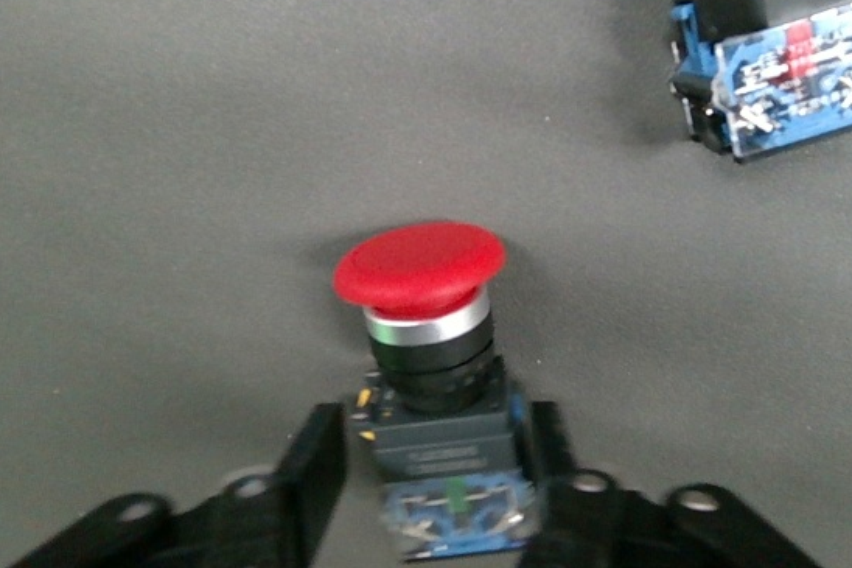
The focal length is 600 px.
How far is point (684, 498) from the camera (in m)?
0.108
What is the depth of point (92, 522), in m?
0.105
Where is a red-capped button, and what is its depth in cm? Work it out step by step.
Position in the image: (420, 271)
Endpoints: (336, 270), (499, 270)
Span in pixels = 499 - 336 = 163 px
True span: about 3.7 cm
Distance from the camera = focal length * true span / span in pixels = 600 * 3.7 / 163 = 13.6 cm
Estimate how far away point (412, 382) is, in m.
0.131
